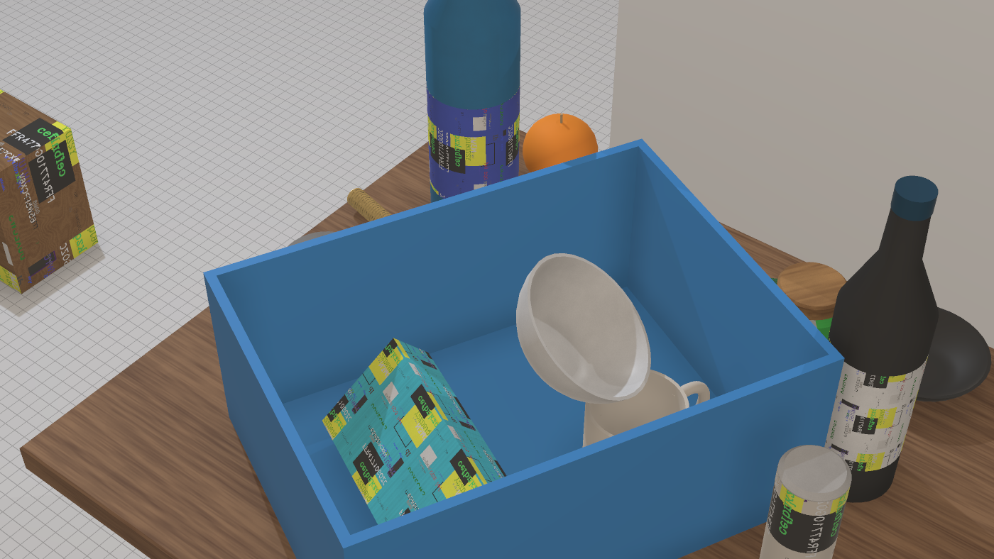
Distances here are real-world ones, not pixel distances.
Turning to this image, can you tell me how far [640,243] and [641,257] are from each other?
1.4 centimetres

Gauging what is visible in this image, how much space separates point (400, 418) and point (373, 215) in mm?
328

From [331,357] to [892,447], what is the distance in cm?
47.5

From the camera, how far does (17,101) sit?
266.5cm

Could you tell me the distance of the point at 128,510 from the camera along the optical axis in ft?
3.977

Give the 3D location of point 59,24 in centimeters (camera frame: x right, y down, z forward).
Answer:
(-98.9, -57.7, 335.0)

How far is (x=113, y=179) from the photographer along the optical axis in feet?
9.638

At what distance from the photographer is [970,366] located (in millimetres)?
1315

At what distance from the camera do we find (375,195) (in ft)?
4.960

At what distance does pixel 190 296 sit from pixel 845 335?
69.88 inches

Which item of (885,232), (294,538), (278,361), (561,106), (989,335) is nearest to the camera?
(885,232)

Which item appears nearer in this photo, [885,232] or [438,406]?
[885,232]

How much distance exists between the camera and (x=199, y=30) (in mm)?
3334

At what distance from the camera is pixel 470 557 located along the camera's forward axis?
1046mm

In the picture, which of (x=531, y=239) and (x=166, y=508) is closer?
(x=166, y=508)

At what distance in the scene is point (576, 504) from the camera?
1065 mm

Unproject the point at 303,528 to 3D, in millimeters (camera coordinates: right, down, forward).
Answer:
(-143, 185, 1100)
